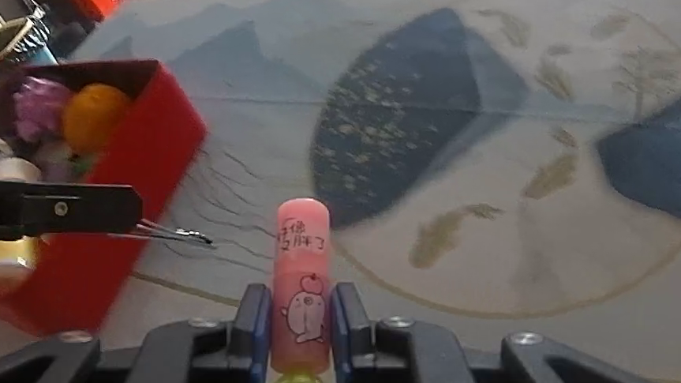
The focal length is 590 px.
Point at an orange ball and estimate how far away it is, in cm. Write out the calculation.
Location: (93, 114)
Endpoints: (72, 149), (110, 86)
Apparent span = √((110 − 72)² + (149 − 86)²) = 74 px
Actual span ≈ 4.9 cm
Depth = focal length × actual span ÷ apparent span = 590 × 4.9 ÷ 74 = 39.1 cm
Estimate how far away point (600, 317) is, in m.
0.226
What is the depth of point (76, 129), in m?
0.368
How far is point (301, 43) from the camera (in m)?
0.426
